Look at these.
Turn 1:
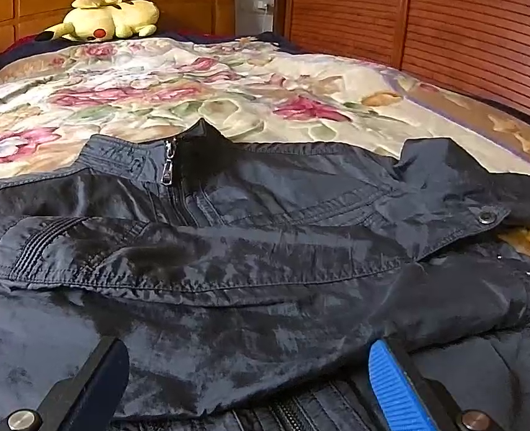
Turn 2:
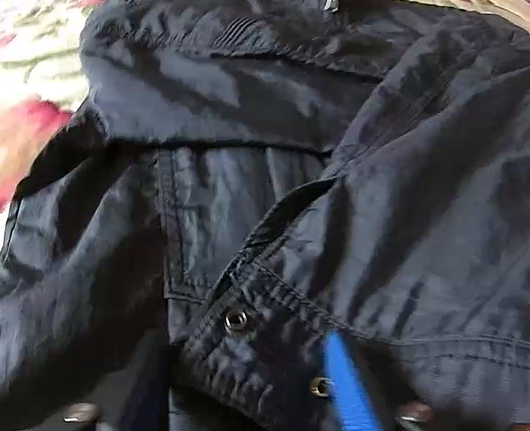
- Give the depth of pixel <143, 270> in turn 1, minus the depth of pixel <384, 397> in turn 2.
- 15.0 cm.
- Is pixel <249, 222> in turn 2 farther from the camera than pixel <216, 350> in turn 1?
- No.
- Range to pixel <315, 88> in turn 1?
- Roughly 78.4 cm.
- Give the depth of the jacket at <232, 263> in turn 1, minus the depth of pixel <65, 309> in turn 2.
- 14.8 cm.
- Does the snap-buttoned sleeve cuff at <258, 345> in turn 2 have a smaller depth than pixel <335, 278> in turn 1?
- Yes.
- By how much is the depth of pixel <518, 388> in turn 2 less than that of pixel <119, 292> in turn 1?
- 11.7 cm.
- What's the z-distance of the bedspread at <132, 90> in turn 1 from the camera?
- Roughly 75.9 cm.
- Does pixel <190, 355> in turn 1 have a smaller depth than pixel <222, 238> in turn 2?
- No.
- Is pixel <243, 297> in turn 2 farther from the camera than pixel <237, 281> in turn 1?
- No.
